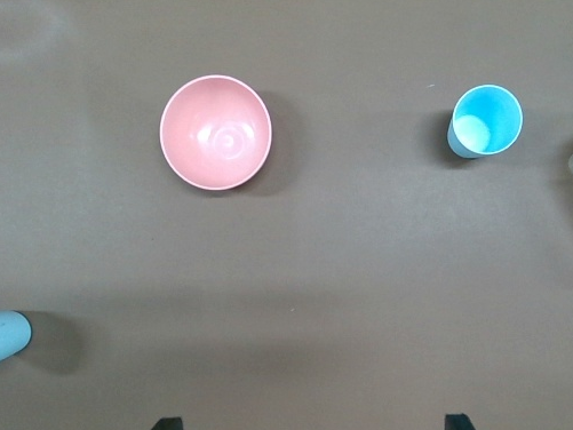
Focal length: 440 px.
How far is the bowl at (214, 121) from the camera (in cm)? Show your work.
True size: about 13.4 cm
Opposite edges: (216, 76), (216, 189)
Size in the image = 189 - 76 = 113 px
Distance = focal length * true size / size in the image = 440 * 13.4 / 113 = 52.2 cm
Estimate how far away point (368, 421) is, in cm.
58.8
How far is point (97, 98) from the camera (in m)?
0.575
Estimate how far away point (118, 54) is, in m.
0.571
